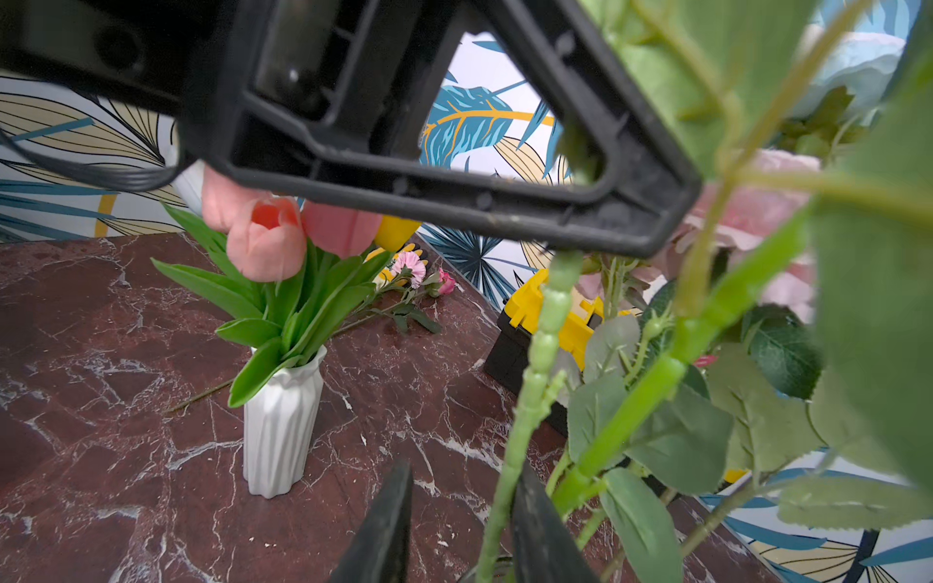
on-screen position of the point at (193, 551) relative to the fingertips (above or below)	Below.
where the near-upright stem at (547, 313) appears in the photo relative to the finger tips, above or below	Above.
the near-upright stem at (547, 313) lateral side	Right.
